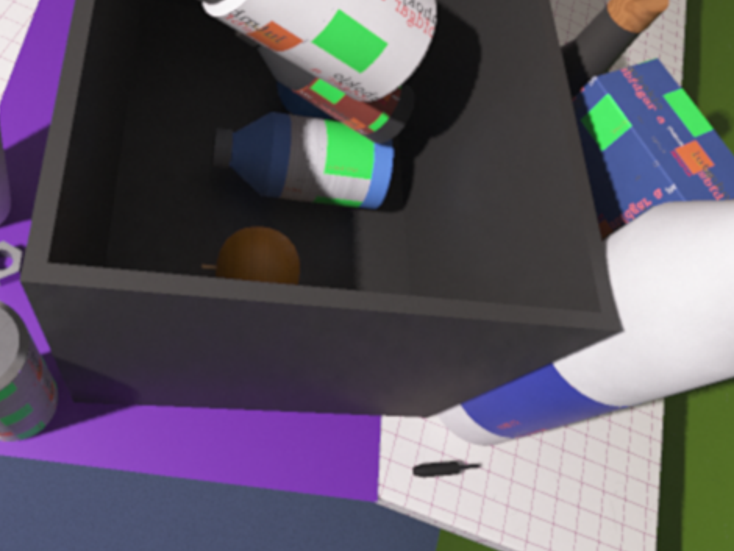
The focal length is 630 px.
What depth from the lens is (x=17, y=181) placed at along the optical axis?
460mm

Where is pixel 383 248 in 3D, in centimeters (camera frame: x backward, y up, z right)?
(-53.9, 2.2, 1.3)

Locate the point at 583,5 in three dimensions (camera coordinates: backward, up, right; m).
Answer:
(-0.762, 0.316, 0.252)

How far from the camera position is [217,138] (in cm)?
47.3

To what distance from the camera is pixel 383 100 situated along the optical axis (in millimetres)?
450

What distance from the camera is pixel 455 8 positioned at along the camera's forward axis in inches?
19.52

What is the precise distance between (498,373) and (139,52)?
1.339ft

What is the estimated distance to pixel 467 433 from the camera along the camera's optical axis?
0.48m

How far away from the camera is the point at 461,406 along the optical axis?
1.523ft

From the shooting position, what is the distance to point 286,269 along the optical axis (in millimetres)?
436

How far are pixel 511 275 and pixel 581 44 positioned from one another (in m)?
0.17

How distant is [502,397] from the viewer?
1.374 feet

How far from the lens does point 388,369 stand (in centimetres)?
35.6

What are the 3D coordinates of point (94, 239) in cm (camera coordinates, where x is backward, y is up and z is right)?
(-37.3, 2.2, -16.7)
